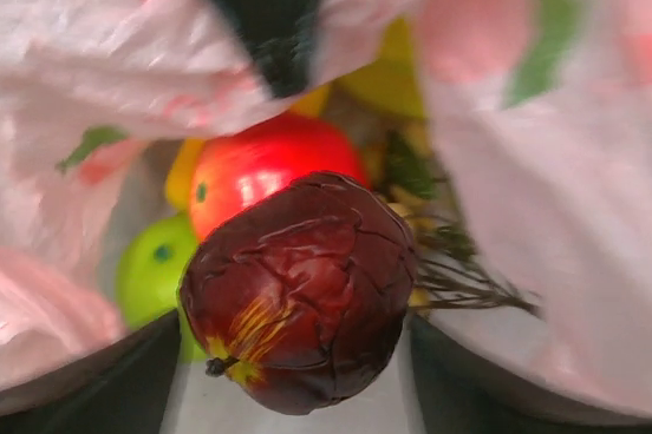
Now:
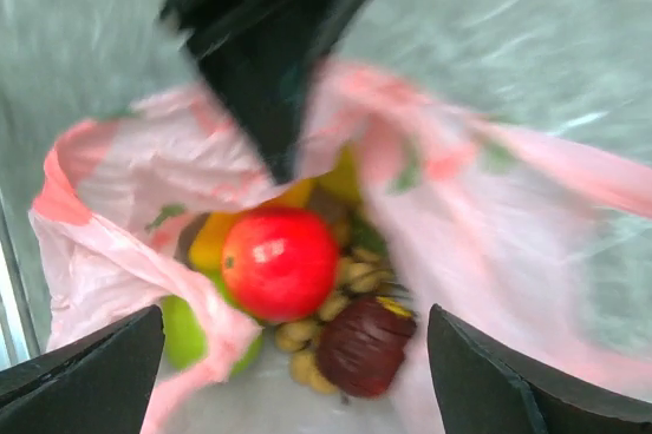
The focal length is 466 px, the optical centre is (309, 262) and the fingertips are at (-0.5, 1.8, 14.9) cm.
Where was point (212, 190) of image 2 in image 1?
[162, 107]
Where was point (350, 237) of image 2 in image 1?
[387, 170]
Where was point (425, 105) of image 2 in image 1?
out of view
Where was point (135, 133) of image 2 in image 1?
out of view
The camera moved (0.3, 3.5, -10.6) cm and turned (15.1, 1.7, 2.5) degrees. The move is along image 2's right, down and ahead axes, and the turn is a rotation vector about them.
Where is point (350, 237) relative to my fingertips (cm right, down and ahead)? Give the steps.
Match in image 1: (387, 170)
Lens distortion: small
Corrected for the turn = (387, 170) rotated by (-15.1, -1.7, -2.5) degrees = (370, 291)
Shift in y = 291 - 237 = 54 px
Pixels from centre = 291 - 262 = 29 px
Depth = (focal length * move down - pixels from centre * move ahead) / shift = (466 * 3.5 - 29 * (-10.6)) / 54 = (1631 - (-307.4)) / 54 = 1938.4 / 54 = 35.9 cm
Right of the camera = (x - centre x) * depth / focal length = (350 - 309) * 35.9 / 466 = 3.2 cm
Down from the camera = (y - centre y) * depth / focal length = (237 - 262) * 35.9 / 466 = -1.9 cm
From the fingertips = (right, down, depth) - fingertips = (3.2, -1.9, 35.9) - (-0.5, 1.8, 14.9) = (3.7, -3.7, 21.0) cm
Would the fingertips close on that exact spot? no
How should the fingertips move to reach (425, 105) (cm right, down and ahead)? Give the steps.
Match in image 1: out of view, so can't triangulate
Depth by eye ≈ 21.1 cm
Right of the camera = (x - centre x) * depth / focal length = (425 - 309) * 21.1 / 466 = 5.3 cm
Down from the camera = (y - centre y) * depth / focal length = (105 - 262) * 21.1 / 466 = -7.1 cm
From the fingertips = (right, down, depth) - fingertips = (5.3, -7.1, 21.1) - (-0.5, 1.8, 14.9) = (5.8, -8.9, 6.2) cm
Would the fingertips close on that exact spot? no
